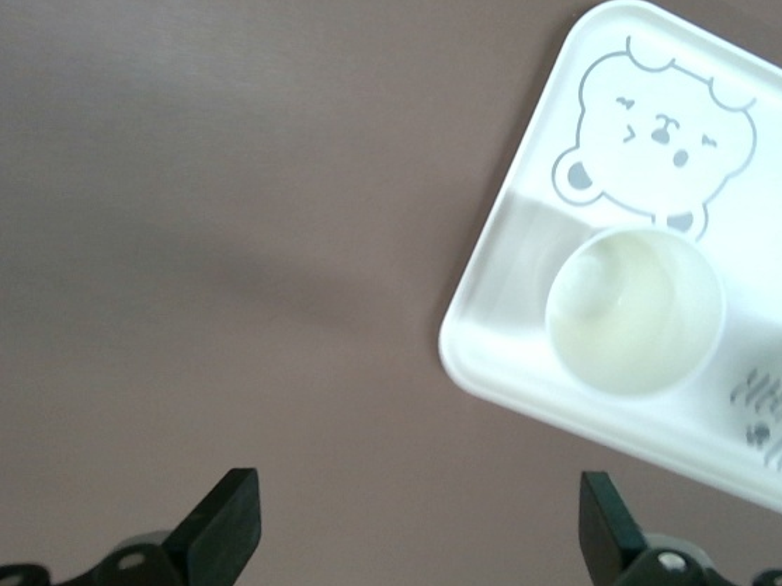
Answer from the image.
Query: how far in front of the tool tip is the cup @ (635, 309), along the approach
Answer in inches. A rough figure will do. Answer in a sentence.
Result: The forward distance from the fingertips along the approach axis to the cup @ (635, 309) is 6 in.
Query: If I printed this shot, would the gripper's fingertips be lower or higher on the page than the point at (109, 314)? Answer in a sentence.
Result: In the shot, the gripper's fingertips appear lower than the point at (109, 314).
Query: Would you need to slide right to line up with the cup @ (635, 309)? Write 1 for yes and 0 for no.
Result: 1
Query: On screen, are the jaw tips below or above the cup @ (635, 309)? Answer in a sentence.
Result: The jaw tips appear below the cup @ (635, 309) in the picture.
